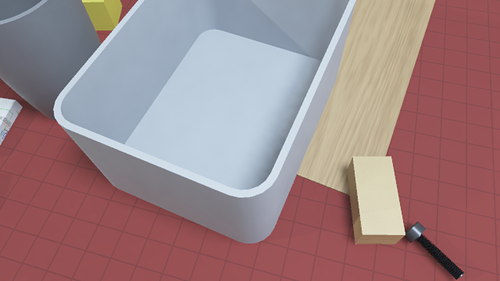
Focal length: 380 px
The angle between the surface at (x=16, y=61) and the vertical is 1 degree.
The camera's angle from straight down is 30 degrees.
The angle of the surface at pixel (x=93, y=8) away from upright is 0 degrees.
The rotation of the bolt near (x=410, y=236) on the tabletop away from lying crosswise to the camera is 51 degrees.
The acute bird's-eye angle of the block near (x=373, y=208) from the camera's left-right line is 89 degrees.
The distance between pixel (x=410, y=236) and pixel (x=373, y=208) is 3 centimeters.
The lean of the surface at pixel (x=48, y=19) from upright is 0 degrees.
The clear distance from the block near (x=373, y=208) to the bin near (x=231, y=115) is 4 centimeters.
